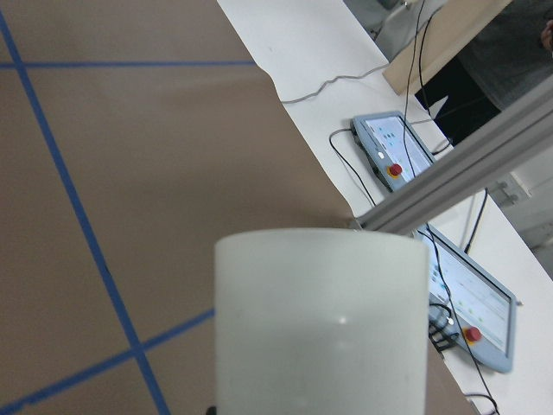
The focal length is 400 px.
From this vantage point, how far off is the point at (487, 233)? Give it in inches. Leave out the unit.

41.6

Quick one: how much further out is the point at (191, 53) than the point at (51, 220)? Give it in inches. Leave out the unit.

10.0

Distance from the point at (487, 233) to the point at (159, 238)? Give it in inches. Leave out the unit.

35.6

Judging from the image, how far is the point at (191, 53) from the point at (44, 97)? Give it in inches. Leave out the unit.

10.5

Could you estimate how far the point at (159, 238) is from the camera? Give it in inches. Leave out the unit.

19.2

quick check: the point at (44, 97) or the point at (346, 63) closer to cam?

point at (44, 97)

